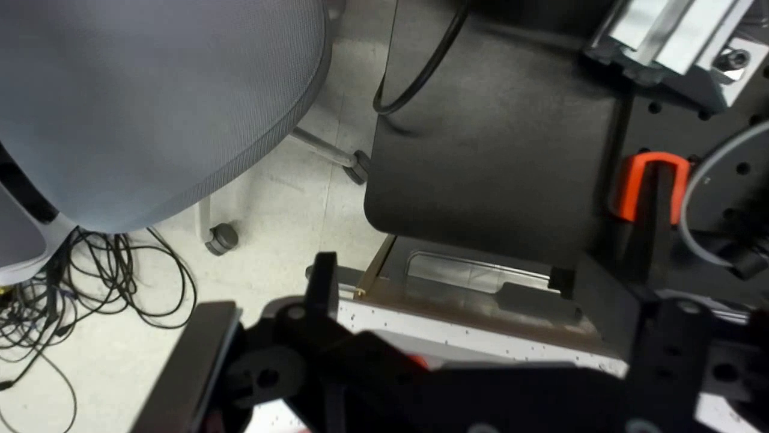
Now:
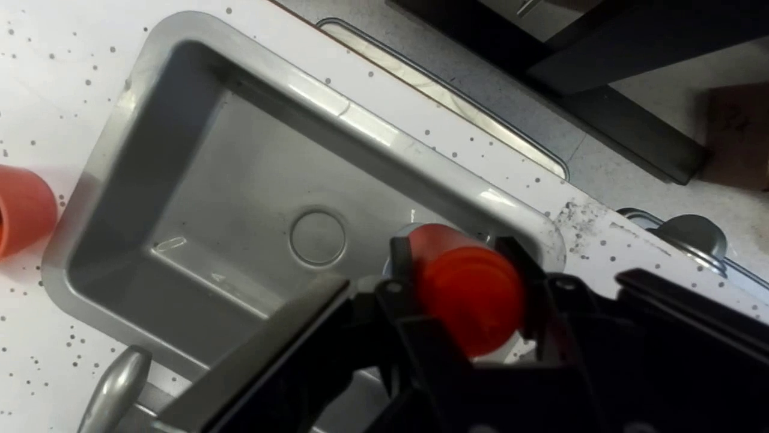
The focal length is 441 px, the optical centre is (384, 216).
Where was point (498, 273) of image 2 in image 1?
moved
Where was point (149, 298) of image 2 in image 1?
out of view
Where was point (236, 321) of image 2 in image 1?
out of view
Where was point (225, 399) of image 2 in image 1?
on the gripper
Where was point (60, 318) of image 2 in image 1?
out of view
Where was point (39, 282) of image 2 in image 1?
out of view
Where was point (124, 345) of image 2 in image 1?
out of view
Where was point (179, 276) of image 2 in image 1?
out of view
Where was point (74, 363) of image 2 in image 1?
out of view
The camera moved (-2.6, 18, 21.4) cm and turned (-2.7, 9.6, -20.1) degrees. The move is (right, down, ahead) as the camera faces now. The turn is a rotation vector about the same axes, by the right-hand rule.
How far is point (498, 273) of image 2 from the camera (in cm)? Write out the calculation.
Same point in image 1: it moved, so can't triangulate
Depth by eye ≈ 13.3 cm
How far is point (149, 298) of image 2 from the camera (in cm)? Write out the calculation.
Same point in image 1: out of view, so can't triangulate
Depth by eye ≈ 27.4 cm
